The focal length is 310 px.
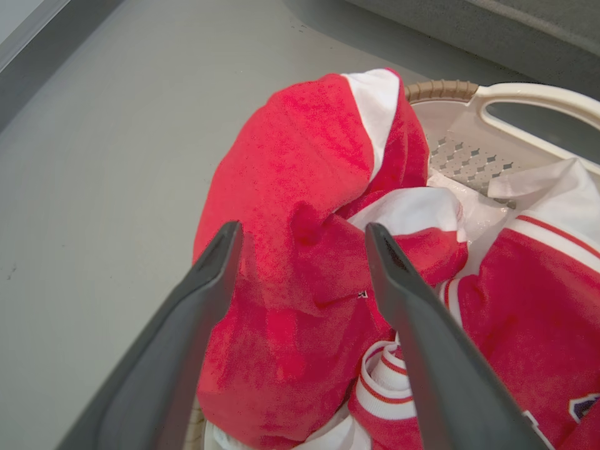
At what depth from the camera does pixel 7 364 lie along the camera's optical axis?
0.26m

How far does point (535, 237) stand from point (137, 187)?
338 mm

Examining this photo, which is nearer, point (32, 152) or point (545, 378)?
point (545, 378)

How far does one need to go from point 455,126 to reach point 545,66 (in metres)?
0.16

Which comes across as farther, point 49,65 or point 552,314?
point 49,65

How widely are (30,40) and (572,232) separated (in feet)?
1.98

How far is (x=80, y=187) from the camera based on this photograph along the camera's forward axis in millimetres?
316

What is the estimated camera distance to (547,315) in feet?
0.54

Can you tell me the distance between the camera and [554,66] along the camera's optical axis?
0.904 ft

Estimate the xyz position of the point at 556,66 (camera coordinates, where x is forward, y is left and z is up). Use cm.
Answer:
(27.4, -23.3, 14.5)

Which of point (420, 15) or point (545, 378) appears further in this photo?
point (420, 15)

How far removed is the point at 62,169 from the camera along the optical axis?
324 millimetres

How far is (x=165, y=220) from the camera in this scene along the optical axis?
304mm

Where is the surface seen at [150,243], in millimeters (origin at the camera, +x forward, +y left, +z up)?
(297, 146, -18)

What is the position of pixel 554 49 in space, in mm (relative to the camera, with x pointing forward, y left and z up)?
(259, -218, 151)

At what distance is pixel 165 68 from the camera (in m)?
0.36

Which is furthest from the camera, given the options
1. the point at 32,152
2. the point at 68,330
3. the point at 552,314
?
the point at 32,152

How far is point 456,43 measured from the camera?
0.32 metres

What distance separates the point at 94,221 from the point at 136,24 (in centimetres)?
26.6

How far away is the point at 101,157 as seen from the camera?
328 millimetres

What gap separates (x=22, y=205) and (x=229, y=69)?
27.0 centimetres

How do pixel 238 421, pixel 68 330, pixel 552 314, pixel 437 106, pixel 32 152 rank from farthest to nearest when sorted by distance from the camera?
pixel 32 152 → pixel 68 330 → pixel 437 106 → pixel 552 314 → pixel 238 421

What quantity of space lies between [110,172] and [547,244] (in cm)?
37.9
